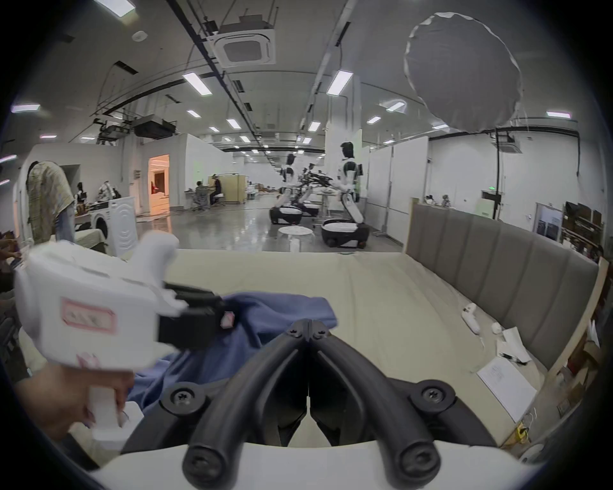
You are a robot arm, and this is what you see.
The camera's distance to the point at (346, 190) comes out to 2.37 m.
In this photo, of the point at (298, 222) and the point at (382, 206), the one closer to the camera is the point at (382, 206).
The point at (454, 265) has a depth from the camera of 0.67 m.
As for the point at (295, 159) and the point at (431, 133), the farther away is the point at (431, 133).
